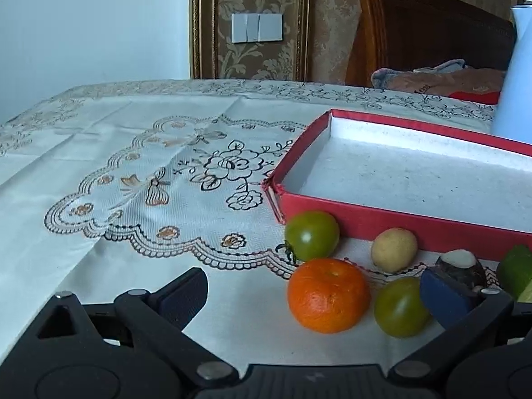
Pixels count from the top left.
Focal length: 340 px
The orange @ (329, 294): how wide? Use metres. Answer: 0.043 m
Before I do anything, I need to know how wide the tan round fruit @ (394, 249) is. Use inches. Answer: Around 1.1 in across.
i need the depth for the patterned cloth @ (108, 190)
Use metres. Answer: Depth: 0.274 m.
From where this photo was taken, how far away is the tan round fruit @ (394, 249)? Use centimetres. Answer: The camera is 20.0 cm from the tan round fruit @ (394, 249).
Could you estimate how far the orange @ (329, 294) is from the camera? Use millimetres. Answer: Roughly 159 mm.
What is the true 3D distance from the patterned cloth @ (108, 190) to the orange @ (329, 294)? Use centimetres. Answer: Close to 23.6 cm.
